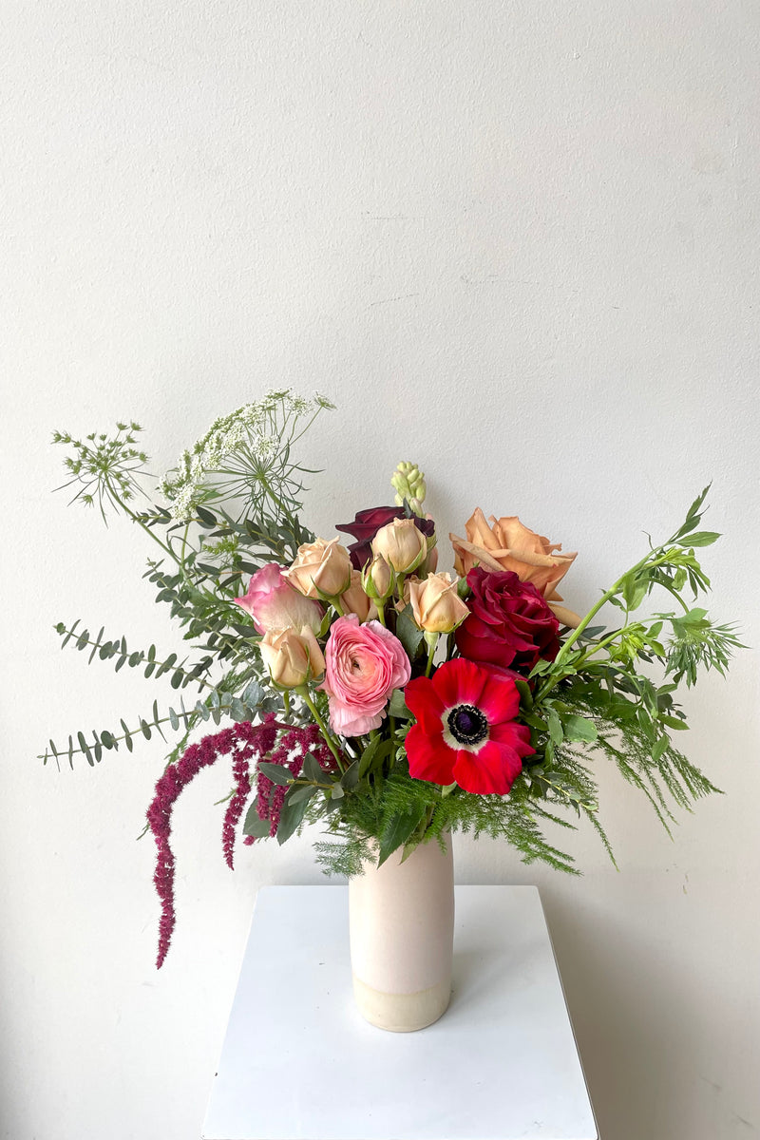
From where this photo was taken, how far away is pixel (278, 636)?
Roughly 76.3 centimetres.
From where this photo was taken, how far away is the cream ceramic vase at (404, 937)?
Roughly 87.9 centimetres.
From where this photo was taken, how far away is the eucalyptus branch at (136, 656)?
Roughly 91.2 centimetres.
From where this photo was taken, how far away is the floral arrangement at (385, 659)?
Roughly 76.9 centimetres.
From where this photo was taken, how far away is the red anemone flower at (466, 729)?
Roughly 77.9 centimetres.
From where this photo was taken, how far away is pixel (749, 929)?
Roughly 109.7 centimetres.
